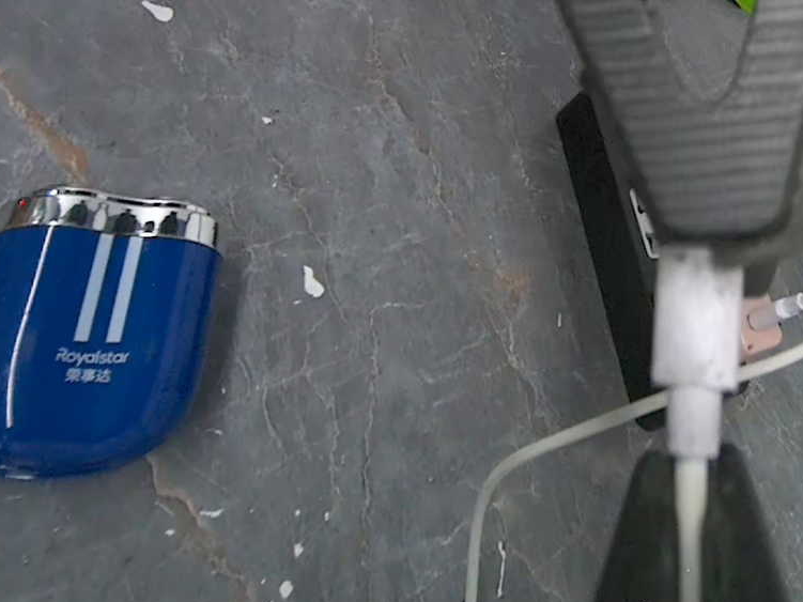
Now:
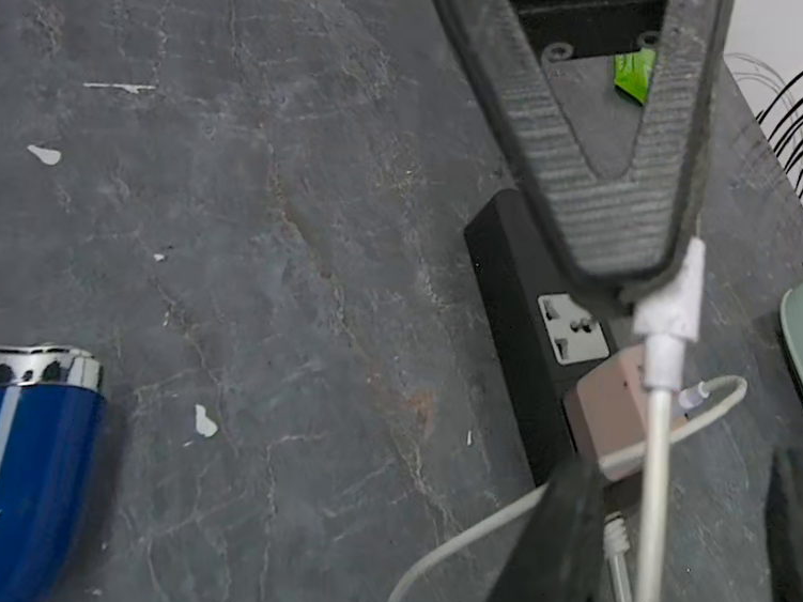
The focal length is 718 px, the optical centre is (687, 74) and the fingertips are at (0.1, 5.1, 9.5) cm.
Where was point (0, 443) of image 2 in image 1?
[126, 290]
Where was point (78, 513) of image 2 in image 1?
[199, 360]
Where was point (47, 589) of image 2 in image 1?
[174, 426]
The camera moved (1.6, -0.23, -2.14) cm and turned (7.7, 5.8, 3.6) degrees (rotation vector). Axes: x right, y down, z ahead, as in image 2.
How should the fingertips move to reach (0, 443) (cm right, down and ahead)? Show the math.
In image 1: (126, 290)
Lens distortion: small, but non-square pixels can throw off triangulation
Estimated depth ~ 19.3 cm
Right of the camera ~ -18.5 cm
Down from the camera ~ 9.3 cm
Offset = (right, down, depth) - fingertips = (-18.5, 9.3, 19.3) - (0.1, 5.1, 9.5) = (-18.6, 4.2, 9.8) cm
Would closing now pinch that exact spot? no
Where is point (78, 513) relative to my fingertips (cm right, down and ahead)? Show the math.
In image 1: (199, 360)
Lens distortion: small, but non-square pixels can throw off triangulation
Estimated depth ~ 20.5 cm
Right of the camera ~ -17.4 cm
Down from the camera ~ 11.7 cm
Offset = (right, down, depth) - fingertips = (-17.4, 11.7, 20.5) - (0.1, 5.1, 9.5) = (-17.5, 6.6, 11.0) cm
Would closing now pinch that exact spot? no
